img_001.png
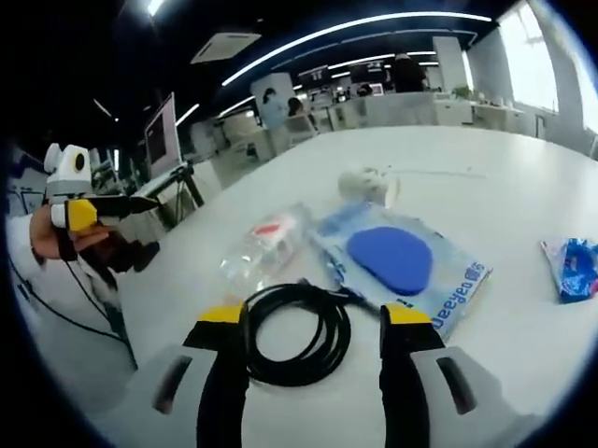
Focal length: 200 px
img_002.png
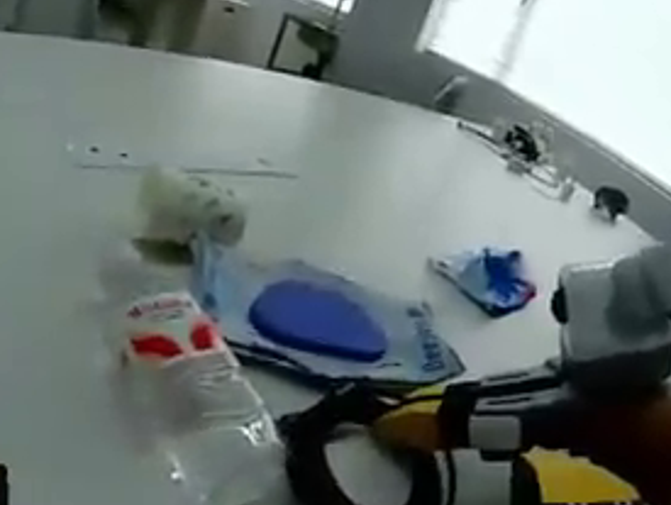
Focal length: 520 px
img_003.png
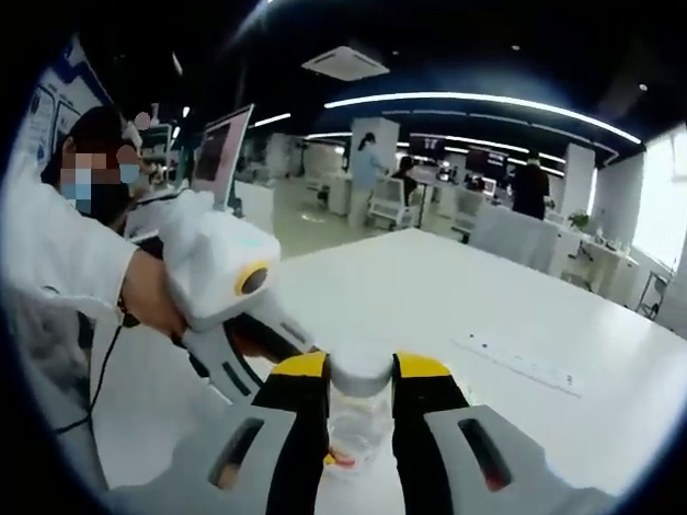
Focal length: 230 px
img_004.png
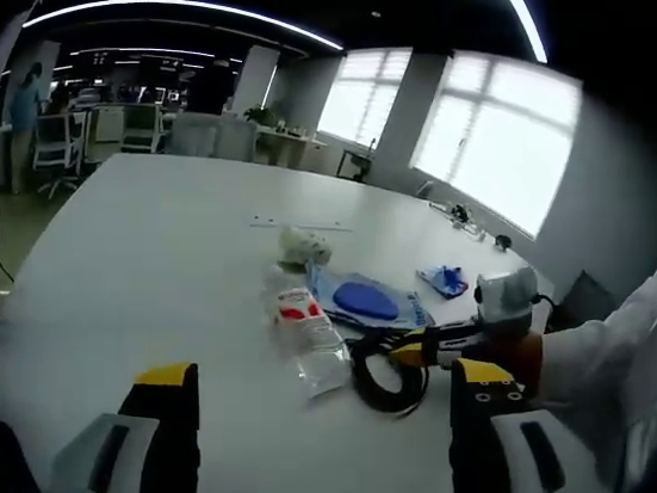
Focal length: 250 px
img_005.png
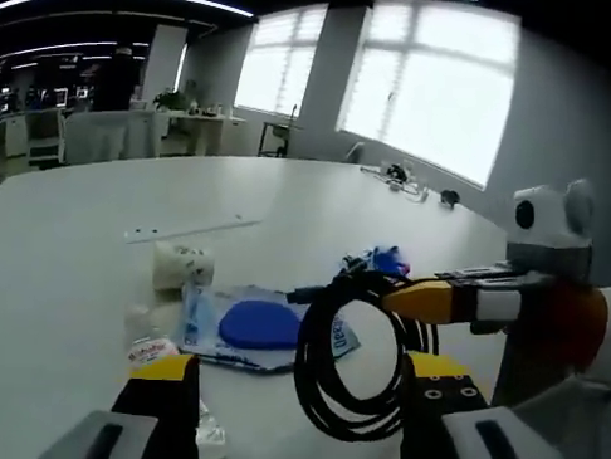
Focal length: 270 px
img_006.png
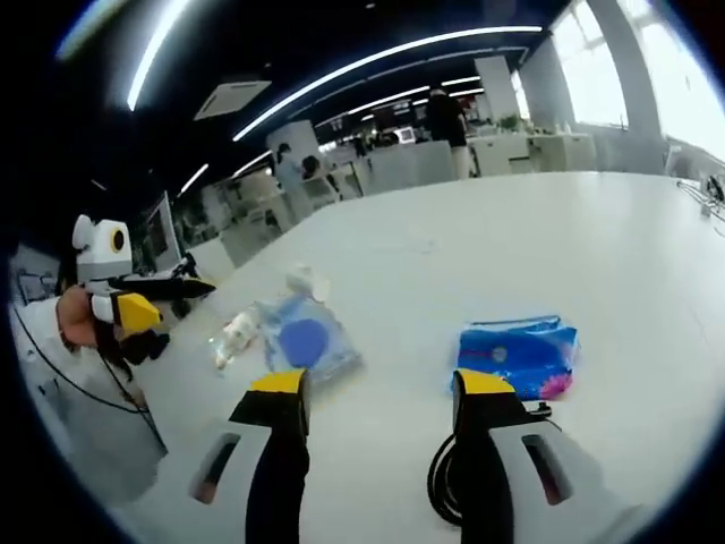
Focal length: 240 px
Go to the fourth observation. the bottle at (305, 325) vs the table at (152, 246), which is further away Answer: Of the bottle at (305, 325) and the table at (152, 246), the camera is farther from the table.
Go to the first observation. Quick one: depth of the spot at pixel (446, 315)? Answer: The range from the camera to the spot at pixel (446, 315) is 11.7cm.
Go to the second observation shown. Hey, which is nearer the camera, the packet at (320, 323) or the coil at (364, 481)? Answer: Between the packet at (320, 323) and the coil at (364, 481), the one more in the foreground is the coil.
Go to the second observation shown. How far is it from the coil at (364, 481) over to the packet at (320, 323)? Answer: The coil at (364, 481) and the packet at (320, 323) are 13.6cm apart.
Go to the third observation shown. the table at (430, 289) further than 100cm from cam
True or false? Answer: false
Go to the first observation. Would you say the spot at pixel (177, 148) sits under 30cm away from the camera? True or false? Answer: false
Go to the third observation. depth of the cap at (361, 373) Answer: From where the picture was taken, the cap at (361, 373) is about 9.6cm away.
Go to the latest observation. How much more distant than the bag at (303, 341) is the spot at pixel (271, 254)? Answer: The depth gap between the bag at (303, 341) and the farther spot at pixel (271, 254) is 48.8cm.
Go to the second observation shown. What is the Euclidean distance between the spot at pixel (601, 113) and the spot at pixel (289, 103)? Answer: In the real scene, the spot at pixel (601, 113) and the spot at pixel (289, 103) are separated by 192.5cm, point to point.
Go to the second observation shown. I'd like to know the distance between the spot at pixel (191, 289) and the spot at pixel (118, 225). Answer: The estimated distance from the spot at pixel (118, 225) to the spot at pixel (191, 289) is 11.5cm.
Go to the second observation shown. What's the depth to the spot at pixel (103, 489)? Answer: The scene depth at the spot at pixel (103, 489) is 21.2cm.
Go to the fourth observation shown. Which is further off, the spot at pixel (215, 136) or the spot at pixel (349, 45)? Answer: Of the spot at pixel (215, 136) and the spot at pixel (349, 45), the one with the larger depth is the spot at pixel (349, 45).
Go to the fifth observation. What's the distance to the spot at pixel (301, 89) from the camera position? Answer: The estimated depth of the spot at pixel (301, 89) from the camera is 321.9cm.
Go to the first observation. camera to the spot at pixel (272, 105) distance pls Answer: The spot at pixel (272, 105) lies at roughly 311.6cm from the camera.
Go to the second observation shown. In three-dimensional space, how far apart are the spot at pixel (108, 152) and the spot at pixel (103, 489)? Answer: The actual distance between the spot at pixel (108, 152) and the spot at pixel (103, 489) is close to 40.5cm.
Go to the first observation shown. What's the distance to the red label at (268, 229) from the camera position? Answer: The red label at (268, 229) lies at roughly 23.4cm from the camera.
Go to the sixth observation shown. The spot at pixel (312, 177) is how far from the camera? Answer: The spot at pixel (312, 177) lies at roughly 274.7cm from the camera.
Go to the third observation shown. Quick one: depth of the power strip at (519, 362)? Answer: The estimated depth of the power strip at (519, 362) from the camera is 28.4cm.
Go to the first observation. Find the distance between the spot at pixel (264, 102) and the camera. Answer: The picture puts the spot at pixel (264, 102) at a depth of 318.3cm.
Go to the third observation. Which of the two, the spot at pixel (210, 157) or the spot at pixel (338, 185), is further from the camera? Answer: Measured from the camera, the farther of the spot at pixel (210, 157) and the spot at pixel (338, 185) is the spot at pixel (338, 185).
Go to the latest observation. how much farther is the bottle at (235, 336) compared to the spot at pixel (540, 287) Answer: The bottle at (235, 336) is farther from the camera than the spot at pixel (540, 287) by 6.6cm.
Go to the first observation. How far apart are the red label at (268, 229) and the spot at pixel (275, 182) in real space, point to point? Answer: From the red label at (268, 229) to the spot at pixel (275, 182) it is 34.0cm.
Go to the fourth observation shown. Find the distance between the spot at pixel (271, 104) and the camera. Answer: From where the picture was taken, the spot at pixel (271, 104) is about 584.2cm away.
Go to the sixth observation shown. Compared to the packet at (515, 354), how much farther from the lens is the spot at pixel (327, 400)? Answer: Depth-wise, the spot at pixel (327, 400) exceeds the packet at (515, 354) by 4.2cm.
